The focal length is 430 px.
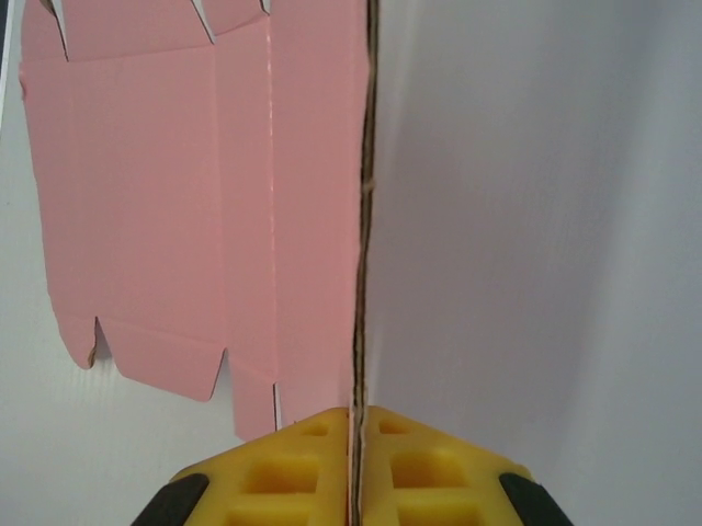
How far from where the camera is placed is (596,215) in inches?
10.77

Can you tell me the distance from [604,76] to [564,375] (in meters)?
0.19

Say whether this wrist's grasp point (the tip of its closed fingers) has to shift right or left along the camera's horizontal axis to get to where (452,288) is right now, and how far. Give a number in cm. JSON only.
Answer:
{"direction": "right", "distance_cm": 6.3}

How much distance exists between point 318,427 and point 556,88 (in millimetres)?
270

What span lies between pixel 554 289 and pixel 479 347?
0.06m

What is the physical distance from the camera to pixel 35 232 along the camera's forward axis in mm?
261

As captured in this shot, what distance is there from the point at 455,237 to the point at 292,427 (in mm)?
212

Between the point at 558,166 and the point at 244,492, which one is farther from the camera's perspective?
the point at 558,166

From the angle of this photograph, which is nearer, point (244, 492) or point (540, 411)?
point (244, 492)

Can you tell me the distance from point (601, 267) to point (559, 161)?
7.4 centimetres

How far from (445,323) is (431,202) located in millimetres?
79

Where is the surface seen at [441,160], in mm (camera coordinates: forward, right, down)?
(269, 55, -64)

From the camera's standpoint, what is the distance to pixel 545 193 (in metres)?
0.27

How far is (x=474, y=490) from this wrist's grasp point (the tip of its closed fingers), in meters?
0.04

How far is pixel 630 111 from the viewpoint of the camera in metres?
0.27

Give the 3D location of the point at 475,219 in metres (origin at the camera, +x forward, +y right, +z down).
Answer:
(0.272, 0.078, -0.027)

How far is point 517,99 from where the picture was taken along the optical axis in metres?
0.27

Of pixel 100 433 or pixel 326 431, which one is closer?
pixel 326 431

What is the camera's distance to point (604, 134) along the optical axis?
0.886 feet

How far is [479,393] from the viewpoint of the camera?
28.0 centimetres

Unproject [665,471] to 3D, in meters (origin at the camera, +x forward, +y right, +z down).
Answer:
(0.286, 0.210, 0.141)

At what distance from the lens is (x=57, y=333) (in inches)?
10.47

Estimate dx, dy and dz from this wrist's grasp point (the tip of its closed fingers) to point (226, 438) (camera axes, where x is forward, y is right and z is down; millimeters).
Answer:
(177, -82, 77)

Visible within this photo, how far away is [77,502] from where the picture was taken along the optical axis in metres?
0.27

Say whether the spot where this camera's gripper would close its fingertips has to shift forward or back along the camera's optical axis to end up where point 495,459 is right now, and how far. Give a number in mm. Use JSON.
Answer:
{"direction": "back", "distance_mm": 25}
